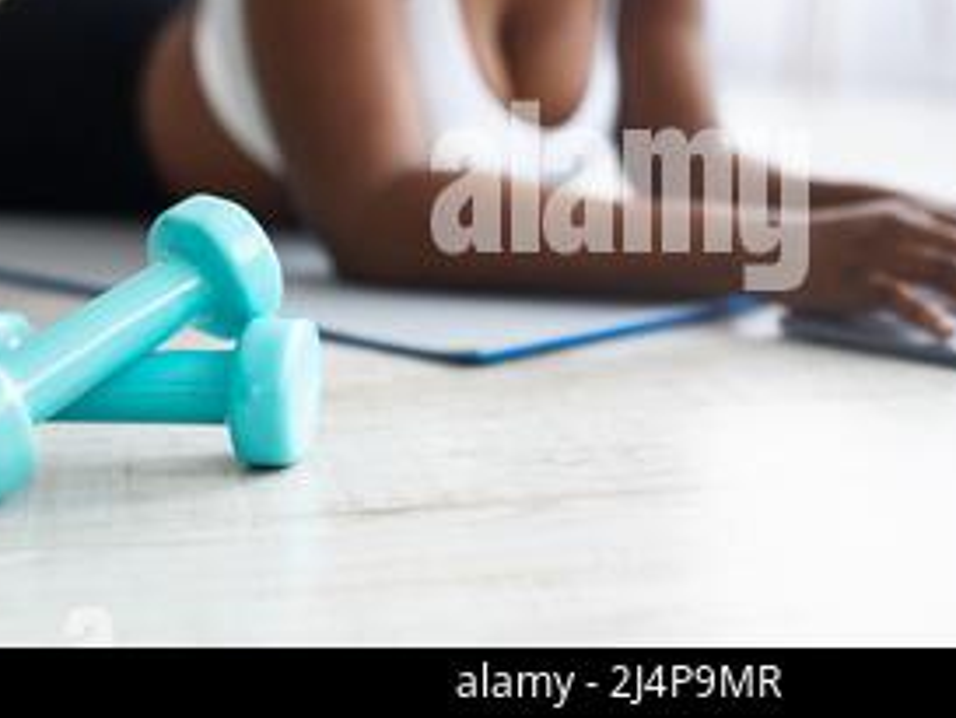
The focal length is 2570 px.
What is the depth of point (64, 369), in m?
1.04
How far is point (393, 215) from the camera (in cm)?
140.7
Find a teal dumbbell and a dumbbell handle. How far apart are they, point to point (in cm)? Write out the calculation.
Teal dumbbell: at (78, 351), depth ~ 104.9 cm
Dumbbell handle: at (103, 337), depth ~ 106.0 cm
Difference across the image ~ 0.9 cm
Depth difference = 106.0 - 104.9 = 1.1 cm
Distance = sqrt(difference across the image**2 + depth difference**2) = sqrt(0.9**2 + 1.1**2) = 1.4 cm
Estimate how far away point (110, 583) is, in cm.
97.2
